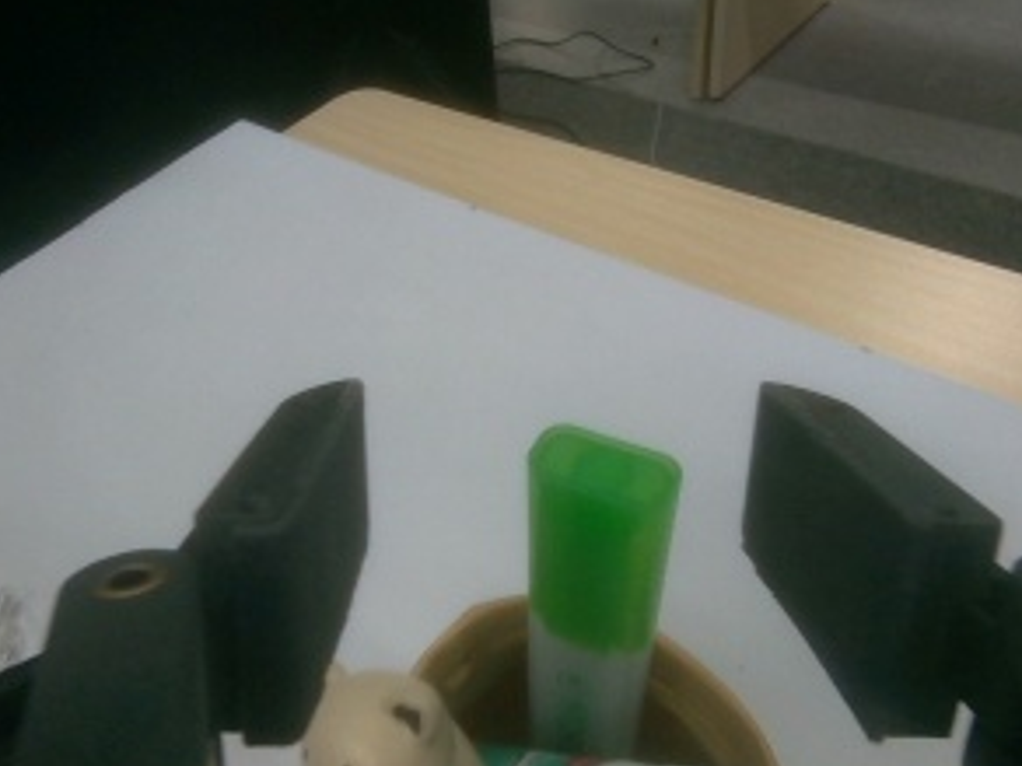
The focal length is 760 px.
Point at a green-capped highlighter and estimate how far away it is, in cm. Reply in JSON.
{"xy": [607, 484], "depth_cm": 11.9}
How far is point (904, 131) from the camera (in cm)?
149.8
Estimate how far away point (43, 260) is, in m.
0.416
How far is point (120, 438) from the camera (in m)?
0.319
